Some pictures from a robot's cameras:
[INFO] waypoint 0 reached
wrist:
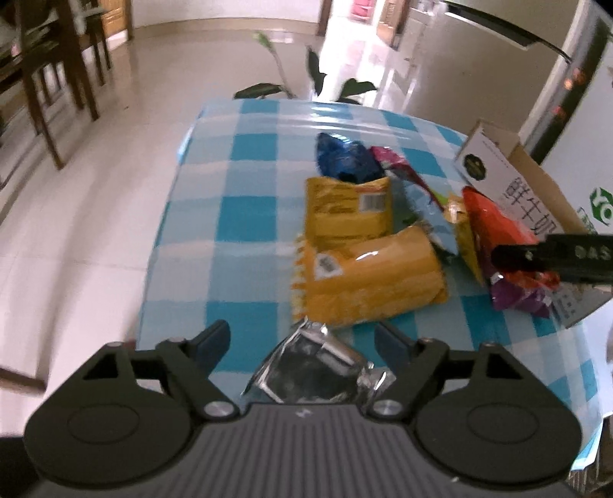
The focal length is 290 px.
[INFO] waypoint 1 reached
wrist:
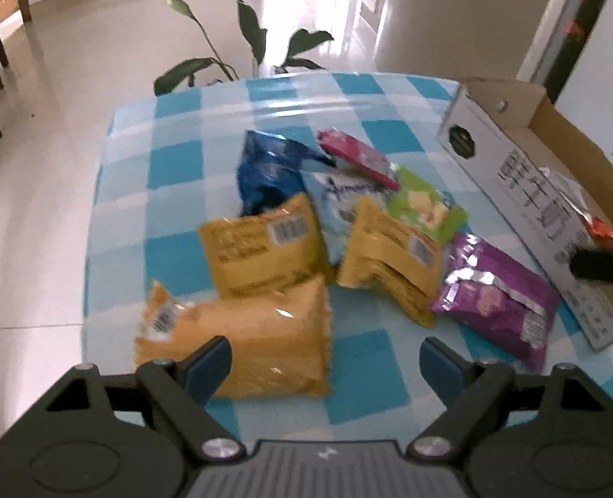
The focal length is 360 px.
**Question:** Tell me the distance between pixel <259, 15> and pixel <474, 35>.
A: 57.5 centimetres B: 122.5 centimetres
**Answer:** B

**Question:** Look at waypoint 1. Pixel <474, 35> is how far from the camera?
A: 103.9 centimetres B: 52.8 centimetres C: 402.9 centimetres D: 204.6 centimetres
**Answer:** B

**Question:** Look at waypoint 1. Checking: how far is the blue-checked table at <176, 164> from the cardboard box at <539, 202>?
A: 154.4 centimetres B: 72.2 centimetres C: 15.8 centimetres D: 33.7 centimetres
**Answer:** D

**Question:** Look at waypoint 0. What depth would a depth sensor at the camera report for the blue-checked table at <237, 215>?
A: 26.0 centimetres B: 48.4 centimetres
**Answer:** A

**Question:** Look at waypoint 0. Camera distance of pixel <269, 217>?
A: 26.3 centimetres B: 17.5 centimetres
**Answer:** A

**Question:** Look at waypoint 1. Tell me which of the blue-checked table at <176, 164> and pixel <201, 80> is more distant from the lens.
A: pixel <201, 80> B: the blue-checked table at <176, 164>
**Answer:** A

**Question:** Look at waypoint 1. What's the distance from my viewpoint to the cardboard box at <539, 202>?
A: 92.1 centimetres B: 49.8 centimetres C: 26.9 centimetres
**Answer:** C

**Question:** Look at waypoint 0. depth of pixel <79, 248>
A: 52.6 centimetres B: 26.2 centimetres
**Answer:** A

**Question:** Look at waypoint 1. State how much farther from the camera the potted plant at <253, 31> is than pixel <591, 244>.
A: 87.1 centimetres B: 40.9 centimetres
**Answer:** B

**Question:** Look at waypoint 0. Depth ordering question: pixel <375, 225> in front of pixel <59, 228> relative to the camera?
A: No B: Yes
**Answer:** B

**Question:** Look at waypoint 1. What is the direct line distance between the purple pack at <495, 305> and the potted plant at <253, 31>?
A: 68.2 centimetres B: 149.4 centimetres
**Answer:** A

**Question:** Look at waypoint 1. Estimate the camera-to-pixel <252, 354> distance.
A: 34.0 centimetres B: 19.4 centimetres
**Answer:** B

